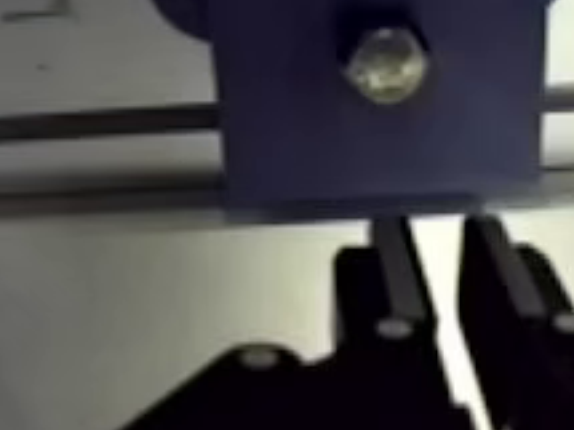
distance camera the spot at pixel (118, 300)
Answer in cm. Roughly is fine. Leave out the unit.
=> 33
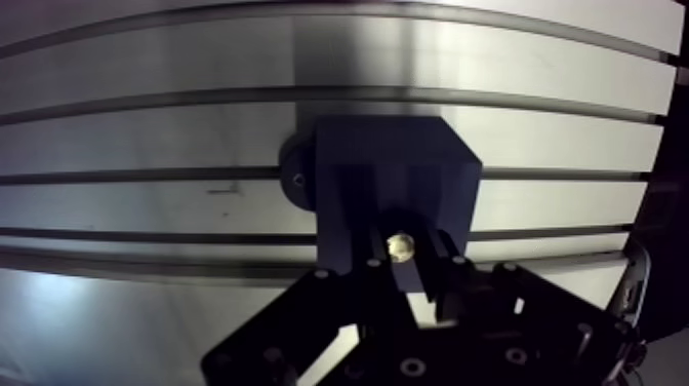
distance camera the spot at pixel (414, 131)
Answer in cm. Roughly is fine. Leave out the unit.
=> 20
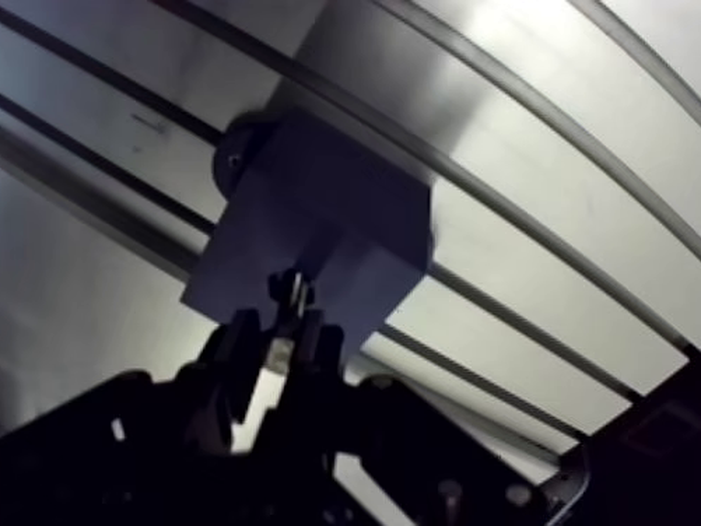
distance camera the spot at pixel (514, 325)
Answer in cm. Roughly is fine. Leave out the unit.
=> 29
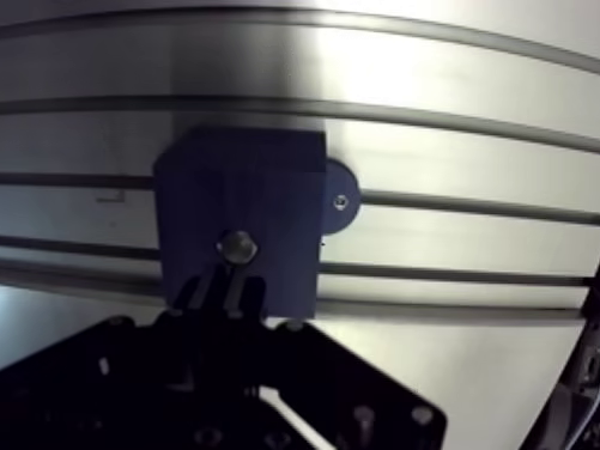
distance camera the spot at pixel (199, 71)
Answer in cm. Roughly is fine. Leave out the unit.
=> 24
